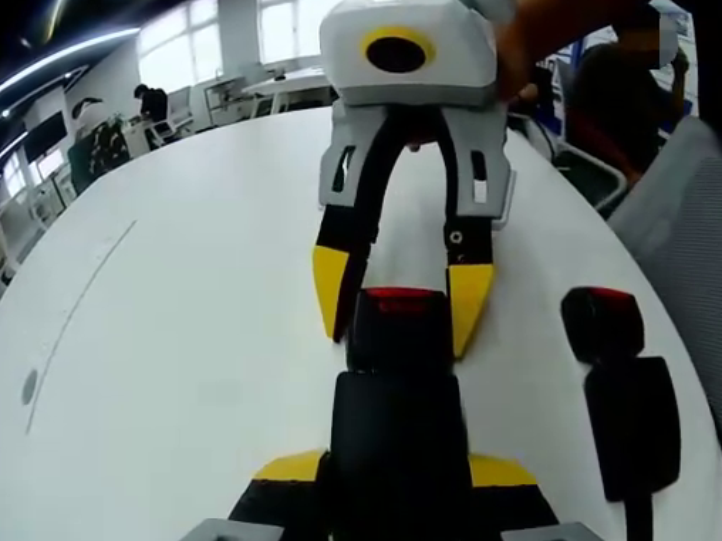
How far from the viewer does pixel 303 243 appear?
23.1 centimetres

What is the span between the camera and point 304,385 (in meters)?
0.144

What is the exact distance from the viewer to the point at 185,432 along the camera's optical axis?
0.125 meters

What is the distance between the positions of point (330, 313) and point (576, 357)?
0.144 metres

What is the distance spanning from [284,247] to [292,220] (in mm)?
38

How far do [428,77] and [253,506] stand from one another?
167 millimetres

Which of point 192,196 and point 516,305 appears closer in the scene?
point 516,305

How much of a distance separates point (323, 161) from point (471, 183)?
0.078 m

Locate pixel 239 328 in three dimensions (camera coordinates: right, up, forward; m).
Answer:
(-0.077, -0.034, 0.175)

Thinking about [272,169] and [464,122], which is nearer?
[464,122]

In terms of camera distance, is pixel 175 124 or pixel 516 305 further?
pixel 175 124

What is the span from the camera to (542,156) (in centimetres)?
37.3

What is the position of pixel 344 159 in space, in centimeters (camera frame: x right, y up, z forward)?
(-1.0, 6.0, 15.6)

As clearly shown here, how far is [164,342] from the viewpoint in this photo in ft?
0.562

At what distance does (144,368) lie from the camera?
0.157 m

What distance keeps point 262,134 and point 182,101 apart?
13.675 feet

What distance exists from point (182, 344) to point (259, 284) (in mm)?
68

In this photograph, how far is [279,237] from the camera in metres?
0.242

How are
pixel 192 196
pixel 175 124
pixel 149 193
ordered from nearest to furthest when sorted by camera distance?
1. pixel 192 196
2. pixel 149 193
3. pixel 175 124

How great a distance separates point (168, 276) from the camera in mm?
223

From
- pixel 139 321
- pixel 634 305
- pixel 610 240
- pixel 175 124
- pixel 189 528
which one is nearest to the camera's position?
pixel 189 528

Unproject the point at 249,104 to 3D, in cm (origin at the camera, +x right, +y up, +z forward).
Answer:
(-161.9, 240.5, 362.1)

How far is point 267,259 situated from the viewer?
0.222m
